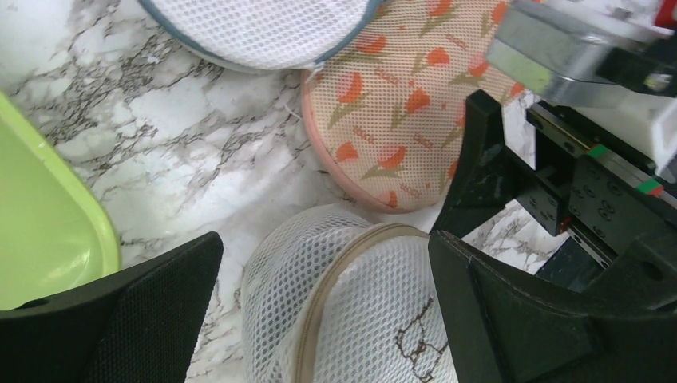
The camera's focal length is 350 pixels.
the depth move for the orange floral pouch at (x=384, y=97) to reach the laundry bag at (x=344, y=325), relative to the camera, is closer
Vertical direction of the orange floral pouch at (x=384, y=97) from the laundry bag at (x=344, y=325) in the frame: up
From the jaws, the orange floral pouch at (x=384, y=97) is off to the right as seen in the photo.
